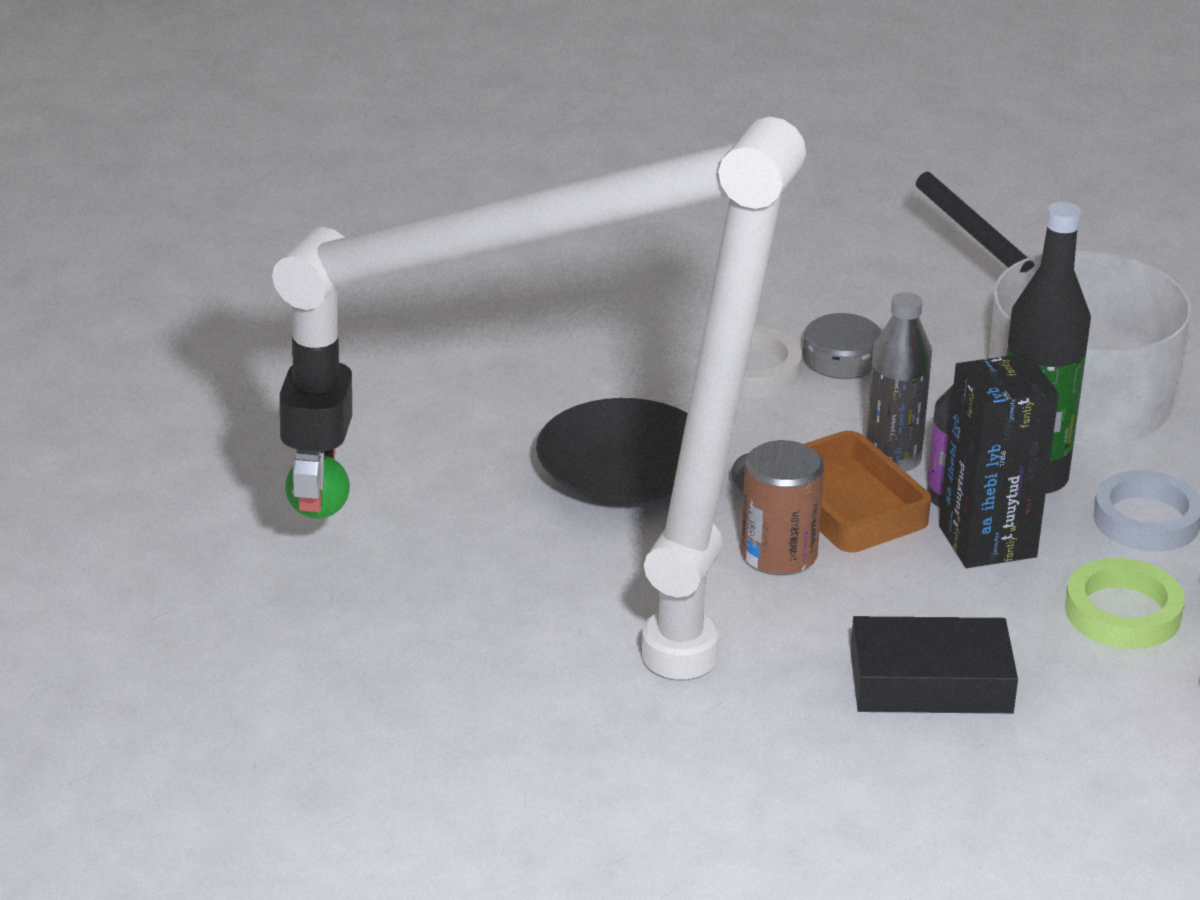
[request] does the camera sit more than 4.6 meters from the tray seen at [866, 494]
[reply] no
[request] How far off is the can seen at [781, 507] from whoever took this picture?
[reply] I'd estimate 2.40 meters.
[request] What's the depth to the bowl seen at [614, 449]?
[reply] 2.61 meters from the camera.
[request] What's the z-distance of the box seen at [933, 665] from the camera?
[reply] Roughly 2.28 meters.
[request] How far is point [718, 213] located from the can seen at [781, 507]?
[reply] About 0.71 meters, straight-line.
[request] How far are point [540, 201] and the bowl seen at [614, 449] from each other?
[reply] ~0.53 meters
